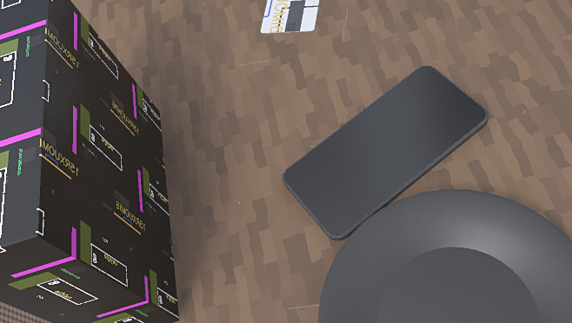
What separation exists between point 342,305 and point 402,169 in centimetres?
11.4

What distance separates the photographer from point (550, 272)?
37.2 centimetres

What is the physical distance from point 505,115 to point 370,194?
0.126 m

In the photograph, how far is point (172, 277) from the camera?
1.471ft

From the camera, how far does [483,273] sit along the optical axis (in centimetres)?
39.0

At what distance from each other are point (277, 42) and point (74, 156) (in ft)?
0.826

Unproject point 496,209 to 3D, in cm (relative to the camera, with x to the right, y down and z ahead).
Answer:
(14.8, 3.4, 39.8)

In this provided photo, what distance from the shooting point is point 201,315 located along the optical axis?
434mm

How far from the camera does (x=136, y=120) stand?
0.474 m

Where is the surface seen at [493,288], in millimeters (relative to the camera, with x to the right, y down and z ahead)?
(139, 86, 384)

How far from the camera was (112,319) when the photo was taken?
407mm

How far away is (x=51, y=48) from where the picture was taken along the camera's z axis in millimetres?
368

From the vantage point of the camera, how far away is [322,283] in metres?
0.421

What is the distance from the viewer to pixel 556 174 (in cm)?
41.4

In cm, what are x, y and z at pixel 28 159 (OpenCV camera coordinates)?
(-13.9, -0.1, 31.8)

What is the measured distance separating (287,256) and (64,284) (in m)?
0.160

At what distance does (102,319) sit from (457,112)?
30.3 centimetres
